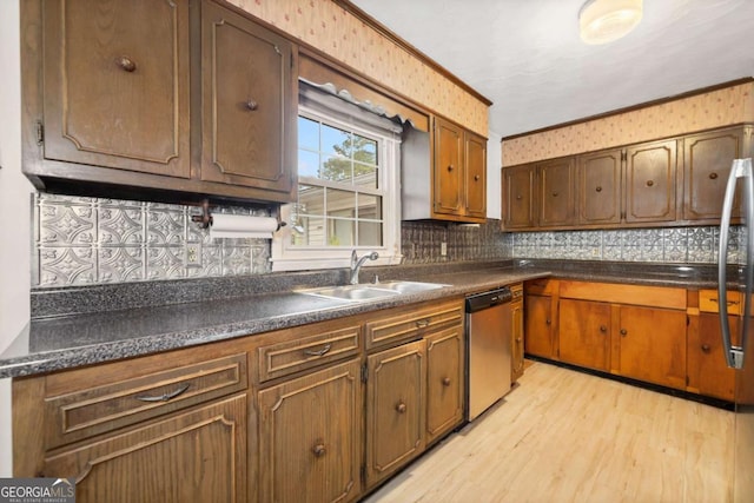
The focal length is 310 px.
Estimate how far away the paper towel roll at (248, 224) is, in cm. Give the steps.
Edges: (209, 226), (279, 228)
Real size ~ 33.4 cm
Size in pixels = sqrt((279 - 209)**2 + (228 - 226)**2) = 70 px
Depth = focal length * real size / size in pixels = 310 * 33.4 / 70 = 147.9 cm
